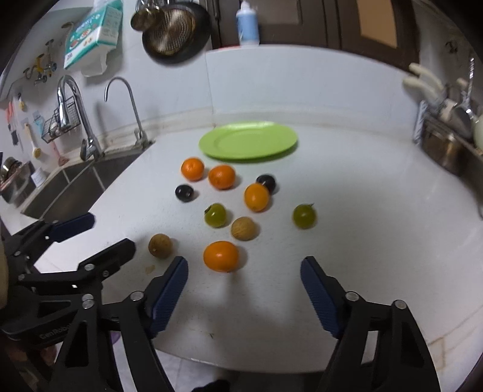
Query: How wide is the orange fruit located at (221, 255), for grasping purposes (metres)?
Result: About 0.035m, judging by the image.
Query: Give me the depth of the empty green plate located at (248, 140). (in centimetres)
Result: It's about 40.4cm away.
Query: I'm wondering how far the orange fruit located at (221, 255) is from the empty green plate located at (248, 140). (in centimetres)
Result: Roughly 31.3cm.
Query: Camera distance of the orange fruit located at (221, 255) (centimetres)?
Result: Roughly 16.3cm.
